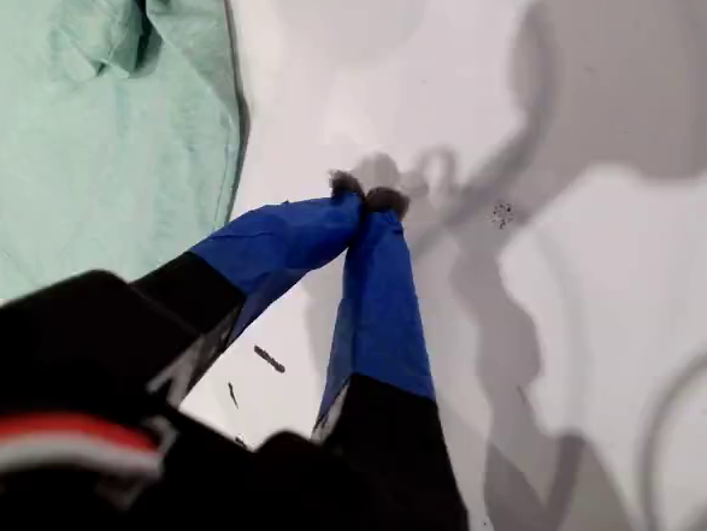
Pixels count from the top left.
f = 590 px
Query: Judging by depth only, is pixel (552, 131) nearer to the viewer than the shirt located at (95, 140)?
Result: Yep.
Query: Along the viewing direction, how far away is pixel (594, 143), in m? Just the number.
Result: 0.155
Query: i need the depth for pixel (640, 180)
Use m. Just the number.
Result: 0.150
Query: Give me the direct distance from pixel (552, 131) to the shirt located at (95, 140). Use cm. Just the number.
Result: 21.1
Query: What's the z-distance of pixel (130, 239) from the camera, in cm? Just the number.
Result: 27.3
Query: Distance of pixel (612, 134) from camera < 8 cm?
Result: Nope.
